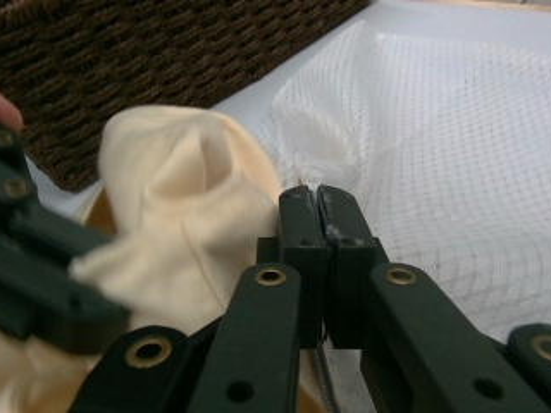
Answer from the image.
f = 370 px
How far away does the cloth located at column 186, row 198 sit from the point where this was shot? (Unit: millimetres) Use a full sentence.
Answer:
The cloth located at column 186, row 198 appears at a camera distance of 112 millimetres.
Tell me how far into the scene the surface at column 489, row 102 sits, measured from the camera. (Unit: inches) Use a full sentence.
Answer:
The surface at column 489, row 102 lies at roughly 9.6 inches from the camera.
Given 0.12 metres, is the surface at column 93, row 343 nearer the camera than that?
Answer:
Yes
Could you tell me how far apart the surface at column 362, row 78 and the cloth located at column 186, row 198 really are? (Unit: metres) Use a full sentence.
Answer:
Taking depth into account, the surface at column 362, row 78 and the cloth located at column 186, row 198 are 0.220 metres apart.
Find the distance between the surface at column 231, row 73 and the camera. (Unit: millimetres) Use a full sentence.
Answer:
The estimated depth of the surface at column 231, row 73 from the camera is 324 millimetres.
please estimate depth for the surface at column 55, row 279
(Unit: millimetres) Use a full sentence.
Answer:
Seen from the camera, the surface at column 55, row 279 lies at a depth of 94 millimetres.
